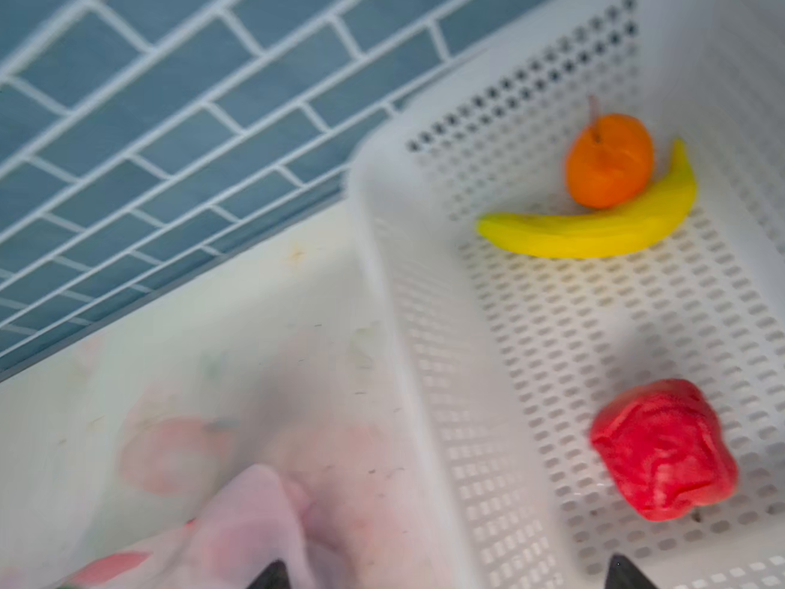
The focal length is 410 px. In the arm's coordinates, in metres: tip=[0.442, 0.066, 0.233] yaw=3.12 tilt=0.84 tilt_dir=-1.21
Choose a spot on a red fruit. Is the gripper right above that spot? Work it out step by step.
Red fruit: pixel (654, 434)
Going straight down, the gripper lands at: (554, 510)
Error right in the picture ≈ 0.063 m
Error up in the picture ≈ 0.040 m
Picture right, in the arm's axes = (cos(yaw), sin(yaw)) = (cos(3.12), sin(3.12)) = (-1.000, 0.022)
Picture up, in the arm's axes = (-sin(yaw), cos(yaw)) = (-0.022, -1.000)
Move = error right × picture right + error up × picture up = 0.063 × (-1.000, 0.022) + 0.040 × (-0.022, -1.000) = (-0.064, -0.039) m
New position = tip + move = (0.442, 0.066) + (-0.064, -0.039) = (0.378, 0.027) m
Length of the move = √((-0.064)² + (-0.039)²) = 0.075 m
Lined up (within 0.02 m)? 0.075 ≥ 0.02, so no
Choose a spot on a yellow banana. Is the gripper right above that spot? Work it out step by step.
Yellow banana: pixel (621, 229)
Going straight down, the gripper lands at: (554, 510)
Error right in the picture ≈ 0.065 m
Error up in the picture ≈ 0.172 m
Picture right, in the arm's axes = (cos(yaw), sin(yaw)) = (cos(3.12), sin(3.12)) = (-1.000, 0.022)
Picture up, in the arm's axes = (-sin(yaw), cos(yaw)) = (-0.022, -1.000)
Move = error right × picture right + error up × picture up = 0.065 × (-1.000, 0.022) + 0.172 × (-0.022, -1.000) = (-0.069, -0.171) m
New position = tip + move = (0.442, 0.066) + (-0.069, -0.171) = (0.373, -0.105) m
Length of the move = √((-0.069)² + (-0.171)²) = 0.184 m
Lined up (within 0.02 m)? 0.184 ≥ 0.02, so no
